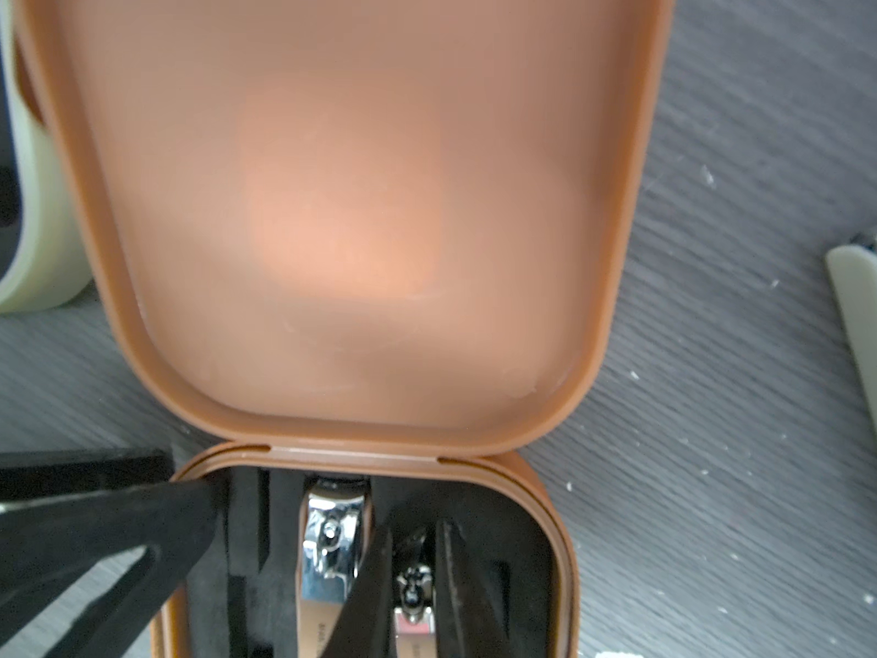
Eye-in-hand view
Which vertical direction in the frame gets the open brown rounded-square plastic case located at x=346, y=225 over to the small shiny metal nail clipper located at x=411, y=591?
a. up
b. down
b
The bigger silver clipper located at x=335, y=540 needs to end up where the small shiny metal nail clipper located at x=411, y=591 is; how far left/right, up/down and forward/back should it go by the camera's axes? Report lengths in centimetres.
right by 1.8 cm, down by 1.1 cm, back by 0.1 cm
On which side of the gripper's jaws does the open brown rounded-square plastic case located at x=346, y=225 appear in the photo, left or right?
a. right
b. left
b
